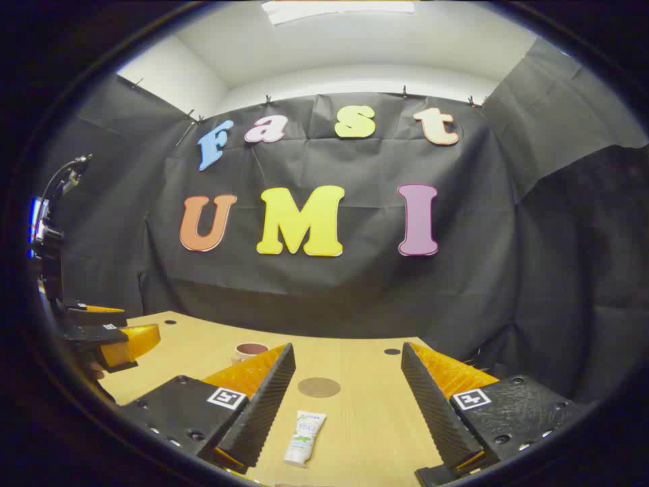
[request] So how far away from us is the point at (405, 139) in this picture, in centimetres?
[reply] 85.8 cm or so.
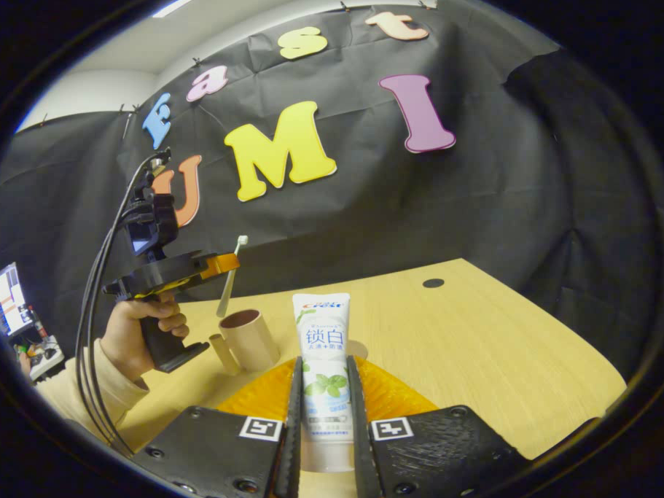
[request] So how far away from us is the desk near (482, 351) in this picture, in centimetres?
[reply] 22.5 cm or so.
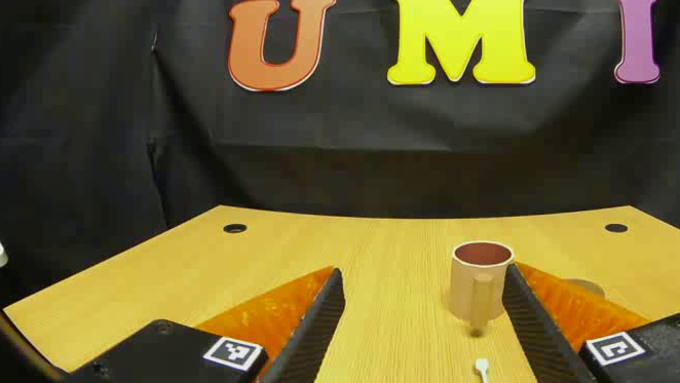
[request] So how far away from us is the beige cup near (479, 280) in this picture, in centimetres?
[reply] 28.8 cm or so.
